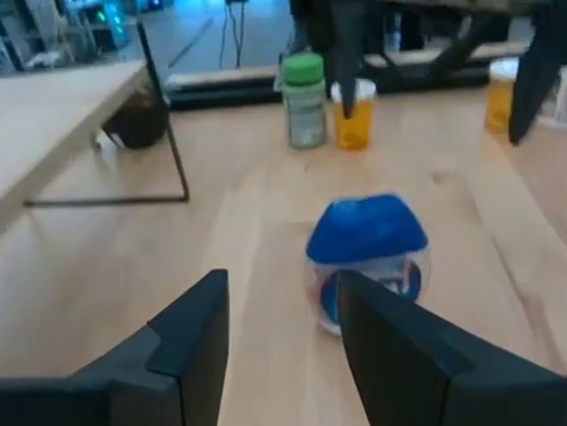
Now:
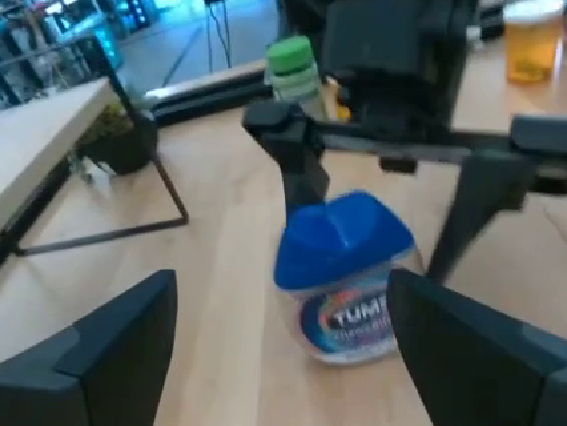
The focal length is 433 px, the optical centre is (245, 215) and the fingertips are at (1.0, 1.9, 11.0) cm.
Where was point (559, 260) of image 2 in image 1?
[494, 274]
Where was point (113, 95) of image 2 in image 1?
[146, 78]
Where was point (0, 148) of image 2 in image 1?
[38, 111]
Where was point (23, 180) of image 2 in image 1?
[64, 145]
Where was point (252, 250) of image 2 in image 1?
[243, 233]
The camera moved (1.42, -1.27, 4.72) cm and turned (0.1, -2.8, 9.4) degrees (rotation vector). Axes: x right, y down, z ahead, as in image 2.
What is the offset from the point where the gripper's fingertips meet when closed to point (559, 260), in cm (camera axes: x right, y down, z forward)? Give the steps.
Same point in image 1: (494, 274)
Lens distortion: small
Without the rotation = (494, 274) rotated by (-0.1, 2.8, -9.4) degrees = (530, 232)
Parallax in x = 530 - 559 = -29 px
Pixels from centre = 530 - 245 = 285 px
Depth = (focal length * move right - pixels from centre * move ahead) / parallax = (433 * 1.42 - 285 * 4.72) / (-29) = (614.86 - 1345.2) / (-29) = -730.34 / (-29) = 25.2 cm
Right of the camera ≈ 18.5 cm
Down from the camera ≈ 2.6 cm
Offset = (right, down, depth) - fingertips = (18.5, 2.6, 25.2) - (1.0, 1.9, 11.0) = (17.5, 0.7, 14.2) cm
Is that point where the fingertips would close? no
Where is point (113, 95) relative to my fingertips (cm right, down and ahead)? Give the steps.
Same point in image 1: (146, 78)
Lens distortion: small
Without the rotation = (146, 78) rotated by (-0.1, 2.8, -9.4) degrees = (147, 96)
Parallax in x = 147 - 113 = 34 px
Pixels from centre = 147 - 245 = -98 px
Depth = (focal length * move right - pixels from centre * move ahead) / parallax = (433 * 1.42 - (-98) * 4.72) / 34 = (614.86 - (-462.56)) / 34 = 1077.42 / 34 = 31.7 cm
Right of the camera = (x - centre x) * depth / focal length = (113 - 245) * 31.7 / 433 = -9.7 cm
Down from the camera = (y - centre y) * depth / focal length = (95 - 215) * 31.7 / 433 = -8.8 cm
Offset = (right, down, depth) - fingertips = (-9.7, -8.8, 31.7) - (1.0, 1.9, 11.0) = (-10.7, -10.7, 20.7) cm
Is that point where the fingertips would close? no
